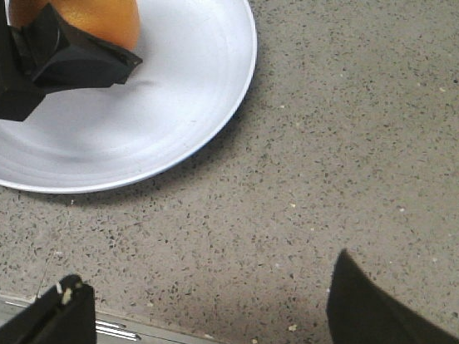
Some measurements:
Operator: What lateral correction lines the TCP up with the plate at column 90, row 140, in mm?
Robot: 76 millimeters left
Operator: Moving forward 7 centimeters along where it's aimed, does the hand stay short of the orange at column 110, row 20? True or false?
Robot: true
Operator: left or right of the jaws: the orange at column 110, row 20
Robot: left
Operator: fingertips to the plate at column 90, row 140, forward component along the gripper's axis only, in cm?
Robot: 16.0 centimeters
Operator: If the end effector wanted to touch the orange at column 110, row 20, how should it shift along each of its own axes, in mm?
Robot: 56 millimeters left, 79 millimeters up and 156 millimeters forward
